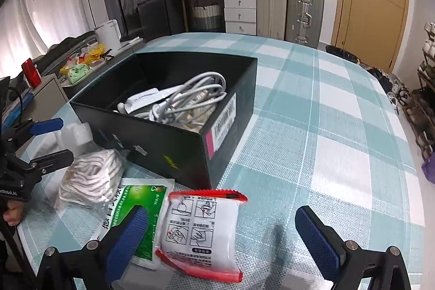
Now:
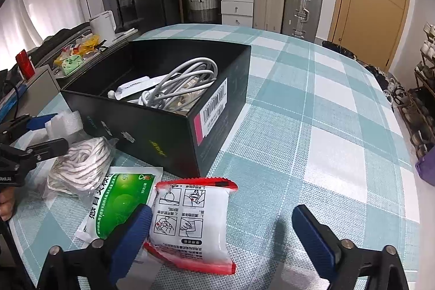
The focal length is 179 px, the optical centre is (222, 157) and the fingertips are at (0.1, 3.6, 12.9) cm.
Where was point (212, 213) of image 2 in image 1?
[223, 224]
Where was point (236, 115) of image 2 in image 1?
[244, 126]
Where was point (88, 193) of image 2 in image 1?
[102, 205]
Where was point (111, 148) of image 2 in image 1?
[122, 160]
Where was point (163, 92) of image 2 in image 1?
[173, 106]
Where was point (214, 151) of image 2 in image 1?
[223, 163]
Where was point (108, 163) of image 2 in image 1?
[120, 175]
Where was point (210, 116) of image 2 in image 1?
[221, 131]
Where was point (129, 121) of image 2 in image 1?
[141, 135]
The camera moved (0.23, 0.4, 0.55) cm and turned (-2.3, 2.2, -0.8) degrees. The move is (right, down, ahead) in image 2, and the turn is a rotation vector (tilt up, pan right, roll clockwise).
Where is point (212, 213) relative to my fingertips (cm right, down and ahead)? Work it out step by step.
Same point in image 1: (223, 224)
Lens distortion: small
With the camera's turn undone = (223, 224) rotated by (2.3, -2.2, 0.8) degrees = (215, 216)
Shift in x = 215 - 212 = 3 px, too small to triangulate
Depth by eye ~ 10.7 cm
Right of the camera = (x - centre x) * depth / focal length = (212 - 222) * 10.7 / 179 = -0.6 cm
Down from the camera = (y - centre y) * depth / focal length = (213 - 157) * 10.7 / 179 = 3.3 cm
Offset = (right, down, depth) - fingertips = (-0.6, 3.3, 10.7) - (0.1, 3.6, 12.9) = (-0.7, -0.3, -2.2) cm
Would closing now pinch that exact spot? yes
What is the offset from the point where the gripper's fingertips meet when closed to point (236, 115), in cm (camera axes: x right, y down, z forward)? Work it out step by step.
Same point in image 1: (244, 126)
Lens distortion: small
With the camera's turn undone = (244, 126) rotated by (2.3, -2.2, 0.8) degrees = (238, 119)
Shift in y = 119 - 115 = 4 px, too small to triangulate
Depth by eye ~ 18.4 cm
Right of the camera ~ 1.5 cm
Down from the camera ~ -4.5 cm
Offset = (right, down, depth) - fingertips = (1.5, -4.5, 18.4) - (0.1, 3.6, 12.9) = (1.4, -8.1, 5.5) cm
Would closing now pinch that exact spot? no
